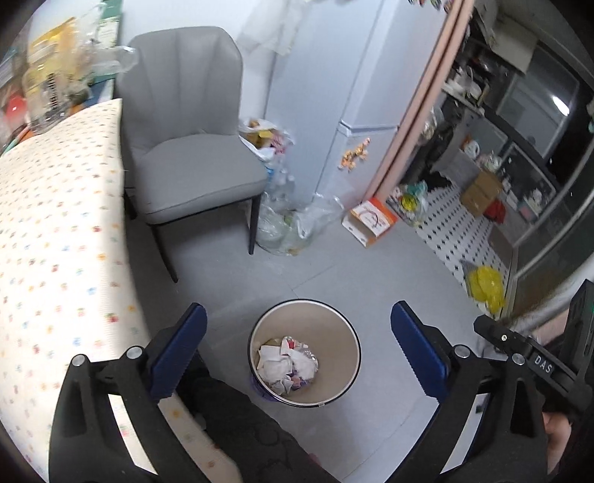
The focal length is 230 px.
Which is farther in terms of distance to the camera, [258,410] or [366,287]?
[366,287]

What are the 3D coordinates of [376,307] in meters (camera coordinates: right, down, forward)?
(0.382, 0.314, 1.032)

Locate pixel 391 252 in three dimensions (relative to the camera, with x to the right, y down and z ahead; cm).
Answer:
(55.1, 6.2, 127.0)

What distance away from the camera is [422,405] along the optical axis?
0.757 m

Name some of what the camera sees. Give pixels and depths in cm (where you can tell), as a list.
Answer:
- fridge [335,110]: 78.9 cm
- round cream trash bin [335,337]: 54.6 cm
- orange-and-white box [370,221]: 120.9 cm
- grey upholstered chair [193,148]: 73.6 cm
- dotted cloth [53,243]

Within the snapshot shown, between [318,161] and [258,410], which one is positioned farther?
[318,161]

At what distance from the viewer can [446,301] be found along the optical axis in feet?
3.765

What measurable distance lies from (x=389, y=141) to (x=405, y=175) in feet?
1.935

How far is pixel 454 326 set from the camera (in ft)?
3.457

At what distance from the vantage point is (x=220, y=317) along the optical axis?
0.845 m

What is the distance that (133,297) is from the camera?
0.156 m

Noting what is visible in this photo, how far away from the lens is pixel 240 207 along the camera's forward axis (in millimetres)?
1195

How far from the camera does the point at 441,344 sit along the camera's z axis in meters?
0.071

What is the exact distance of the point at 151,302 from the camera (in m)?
0.795

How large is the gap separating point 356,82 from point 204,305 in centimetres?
102.6

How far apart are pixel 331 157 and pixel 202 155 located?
0.517 meters

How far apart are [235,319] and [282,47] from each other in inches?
44.61

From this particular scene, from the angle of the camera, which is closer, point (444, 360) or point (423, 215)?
point (444, 360)
